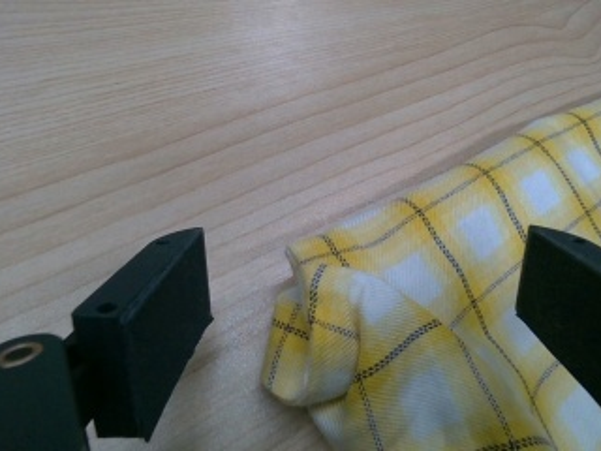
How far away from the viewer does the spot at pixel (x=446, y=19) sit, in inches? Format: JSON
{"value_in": 8.3}
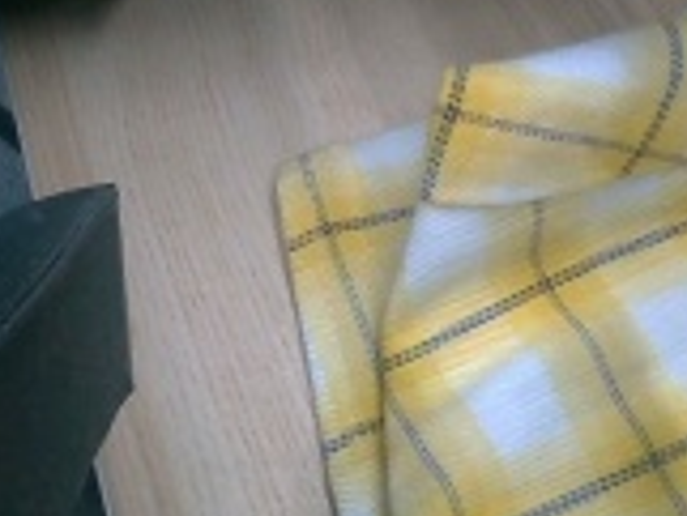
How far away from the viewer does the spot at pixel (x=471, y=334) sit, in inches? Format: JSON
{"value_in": 5.4}
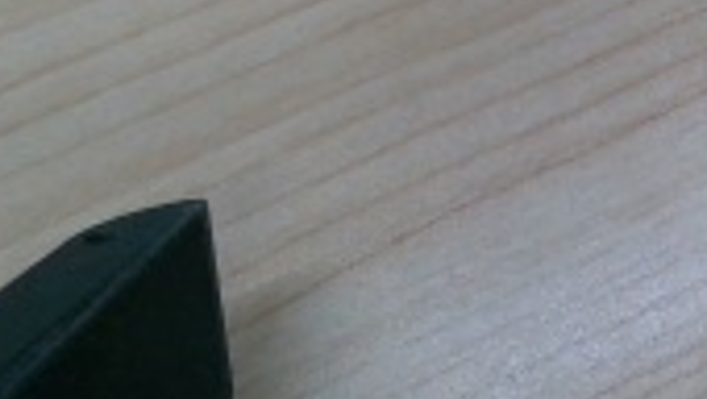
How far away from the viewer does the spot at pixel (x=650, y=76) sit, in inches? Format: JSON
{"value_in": 4.3}
